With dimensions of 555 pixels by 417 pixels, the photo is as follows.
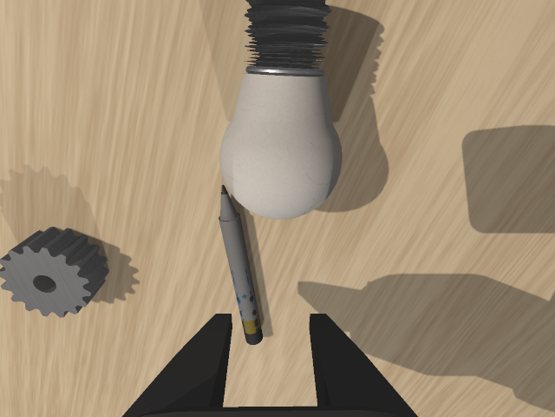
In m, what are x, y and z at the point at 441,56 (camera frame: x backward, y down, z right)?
(-0.115, -0.057, 0.062)

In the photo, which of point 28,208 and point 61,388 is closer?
point 28,208

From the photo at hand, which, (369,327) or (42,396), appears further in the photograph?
(42,396)

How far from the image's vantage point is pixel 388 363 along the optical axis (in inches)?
7.31

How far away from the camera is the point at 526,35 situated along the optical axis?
4.41 inches

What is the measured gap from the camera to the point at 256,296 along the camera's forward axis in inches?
6.38

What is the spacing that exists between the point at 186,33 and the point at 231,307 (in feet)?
0.427

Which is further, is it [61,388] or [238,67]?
[61,388]

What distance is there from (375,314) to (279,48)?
0.144m

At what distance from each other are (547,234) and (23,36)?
0.239m

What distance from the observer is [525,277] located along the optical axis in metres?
0.160

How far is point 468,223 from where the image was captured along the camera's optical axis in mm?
145

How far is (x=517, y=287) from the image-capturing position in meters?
0.162

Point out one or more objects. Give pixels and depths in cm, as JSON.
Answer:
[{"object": "gear", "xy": [55, 262], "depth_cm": 13.0}, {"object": "pen", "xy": [239, 268], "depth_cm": 14.2}, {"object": "bulb", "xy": [283, 115], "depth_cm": 8.7}]

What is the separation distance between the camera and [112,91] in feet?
0.387

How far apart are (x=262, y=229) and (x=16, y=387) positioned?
191 millimetres

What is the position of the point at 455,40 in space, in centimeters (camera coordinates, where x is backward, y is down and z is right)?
(-11.2, -6.2, 6.6)

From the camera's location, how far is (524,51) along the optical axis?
4.50 inches
